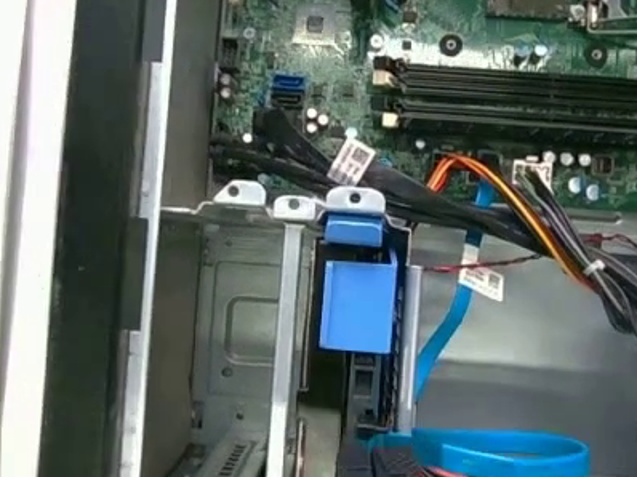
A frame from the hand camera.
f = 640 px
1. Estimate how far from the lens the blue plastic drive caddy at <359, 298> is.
18.6 centimeters
